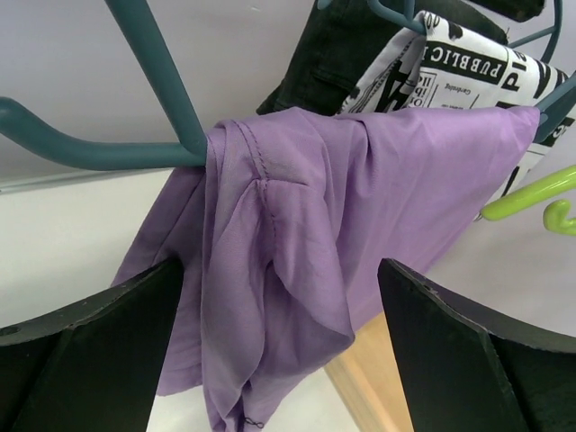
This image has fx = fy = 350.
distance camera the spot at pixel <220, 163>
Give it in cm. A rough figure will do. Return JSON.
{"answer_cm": 11}
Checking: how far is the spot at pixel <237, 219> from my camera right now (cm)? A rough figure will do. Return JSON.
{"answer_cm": 12}
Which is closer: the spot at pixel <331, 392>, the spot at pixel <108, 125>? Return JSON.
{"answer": "spot at pixel <331, 392>"}
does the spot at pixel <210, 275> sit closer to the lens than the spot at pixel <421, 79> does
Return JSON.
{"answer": true}
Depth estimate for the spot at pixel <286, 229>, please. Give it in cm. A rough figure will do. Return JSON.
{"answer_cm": 12}
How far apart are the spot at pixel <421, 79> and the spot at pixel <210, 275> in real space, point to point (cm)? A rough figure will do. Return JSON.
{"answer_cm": 24}
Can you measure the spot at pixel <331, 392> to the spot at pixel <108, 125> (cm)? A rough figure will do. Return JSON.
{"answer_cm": 55}
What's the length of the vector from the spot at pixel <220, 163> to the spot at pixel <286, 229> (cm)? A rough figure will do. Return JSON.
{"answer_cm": 3}
